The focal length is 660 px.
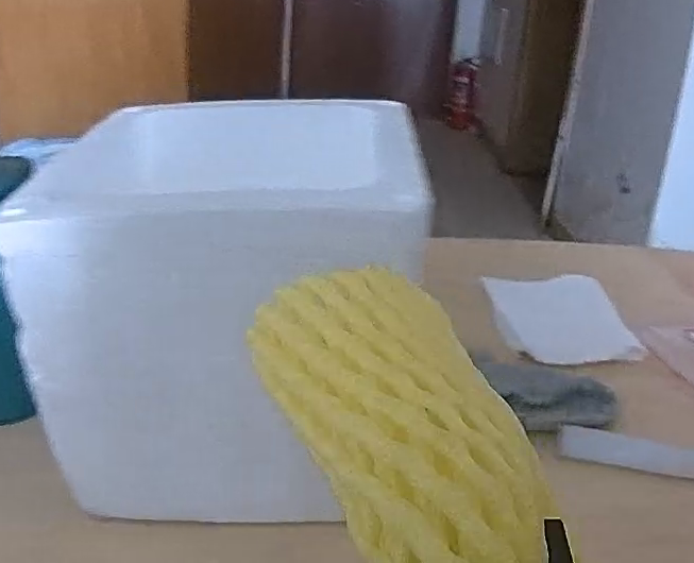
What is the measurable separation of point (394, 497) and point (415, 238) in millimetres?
158

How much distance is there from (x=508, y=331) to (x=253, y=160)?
0.687ft

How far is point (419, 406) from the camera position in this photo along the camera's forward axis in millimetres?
99

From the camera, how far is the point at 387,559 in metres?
0.080

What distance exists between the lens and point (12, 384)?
359 millimetres

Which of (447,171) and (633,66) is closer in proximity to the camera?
(633,66)

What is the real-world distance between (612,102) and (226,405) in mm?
1994

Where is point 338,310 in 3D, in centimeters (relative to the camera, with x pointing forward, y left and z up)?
(11.5, 0.2, -0.5)

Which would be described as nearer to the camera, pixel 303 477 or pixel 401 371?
pixel 401 371

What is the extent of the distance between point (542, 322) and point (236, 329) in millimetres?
279

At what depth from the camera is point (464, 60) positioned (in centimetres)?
386.2

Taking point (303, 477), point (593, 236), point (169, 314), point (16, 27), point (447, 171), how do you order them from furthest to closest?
point (447, 171) → point (593, 236) → point (16, 27) → point (303, 477) → point (169, 314)

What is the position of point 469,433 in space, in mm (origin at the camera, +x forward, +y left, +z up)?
(95, -18, -23)

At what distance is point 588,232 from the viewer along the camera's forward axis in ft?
6.945

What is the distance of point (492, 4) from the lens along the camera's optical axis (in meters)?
3.528

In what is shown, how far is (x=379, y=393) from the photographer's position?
0.099 meters

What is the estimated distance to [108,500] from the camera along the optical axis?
11.57 inches

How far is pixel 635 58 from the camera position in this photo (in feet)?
5.769

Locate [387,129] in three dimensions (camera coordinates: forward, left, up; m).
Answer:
(0.322, -0.018, 0.076)

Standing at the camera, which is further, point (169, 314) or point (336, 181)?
point (336, 181)

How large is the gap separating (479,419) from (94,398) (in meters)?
0.211

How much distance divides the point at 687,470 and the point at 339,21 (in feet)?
12.898

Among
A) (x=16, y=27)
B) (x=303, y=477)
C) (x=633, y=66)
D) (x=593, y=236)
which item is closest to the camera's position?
(x=303, y=477)
